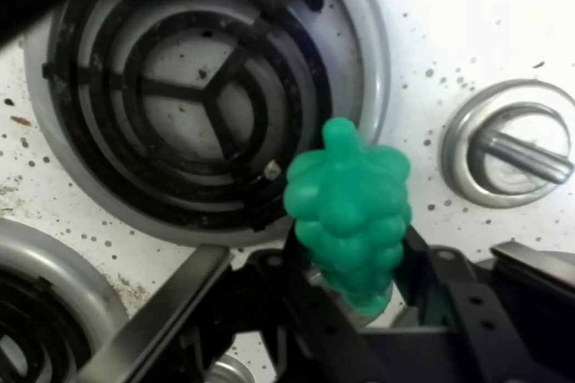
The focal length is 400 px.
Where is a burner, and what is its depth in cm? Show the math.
Pixel: (198, 189)
Edges: (39, 119), (359, 119)
Size in pixels = 359 − 39 = 320 px
Real size ≈ 12.5 cm
Depth = focal length × real size ÷ size in pixels = 400 × 12.5 ÷ 320 = 15.6 cm
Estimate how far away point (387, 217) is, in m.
0.13
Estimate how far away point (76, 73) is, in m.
0.15
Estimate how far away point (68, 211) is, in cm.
18.5
